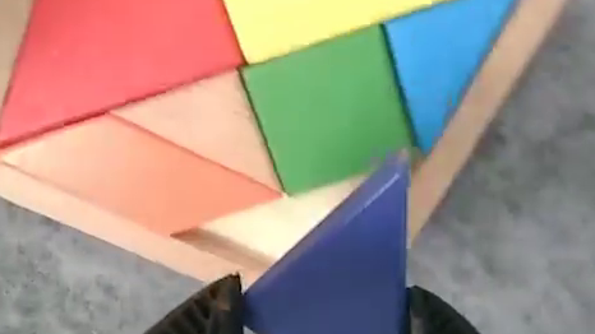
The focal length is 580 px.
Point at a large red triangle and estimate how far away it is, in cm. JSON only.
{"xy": [128, 23], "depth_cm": 14.4}
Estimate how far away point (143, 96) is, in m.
0.151
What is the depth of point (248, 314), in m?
0.125
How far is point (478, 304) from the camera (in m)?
0.183
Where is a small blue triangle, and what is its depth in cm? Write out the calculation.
Pixel: (441, 42)
Opposite edges: (397, 19), (478, 65)
Size in pixels = sqrt((478 - 397)**2 + (65 - 19)**2) = 93 px
Real size ~ 2.4 cm
Depth = focal length * real size / size in pixels = 580 * 2.4 / 93 = 15.0 cm
